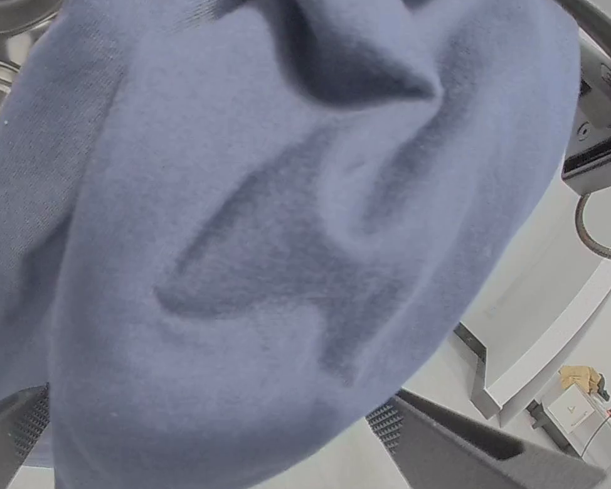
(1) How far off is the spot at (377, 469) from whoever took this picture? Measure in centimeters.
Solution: roughly 79.6 cm
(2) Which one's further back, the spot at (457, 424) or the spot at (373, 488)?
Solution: the spot at (373, 488)
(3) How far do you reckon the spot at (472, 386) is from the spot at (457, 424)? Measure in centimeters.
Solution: roughly 215.6 cm
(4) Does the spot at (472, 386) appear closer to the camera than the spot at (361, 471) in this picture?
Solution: no
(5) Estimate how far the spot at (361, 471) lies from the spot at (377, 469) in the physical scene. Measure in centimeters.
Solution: roughly 6.6 cm
